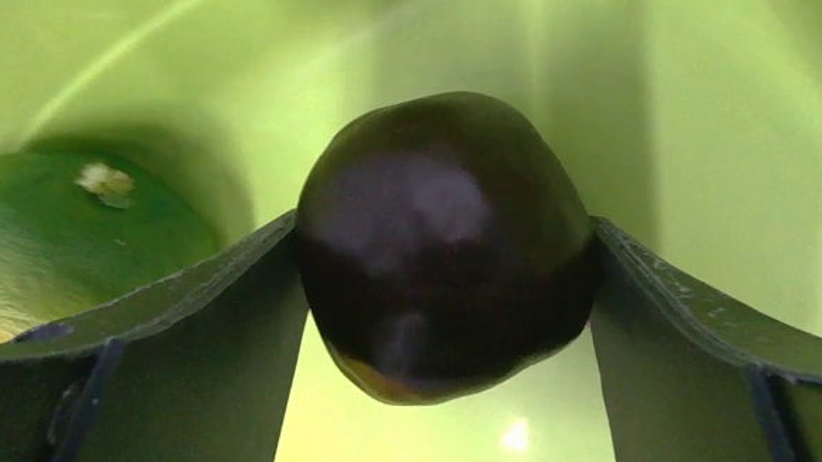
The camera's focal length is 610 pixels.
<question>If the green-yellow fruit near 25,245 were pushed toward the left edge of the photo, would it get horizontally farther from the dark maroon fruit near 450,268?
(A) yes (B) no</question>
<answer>(A) yes</answer>
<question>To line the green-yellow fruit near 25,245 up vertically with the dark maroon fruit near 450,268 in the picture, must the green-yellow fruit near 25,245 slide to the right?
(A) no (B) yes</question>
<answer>(B) yes</answer>
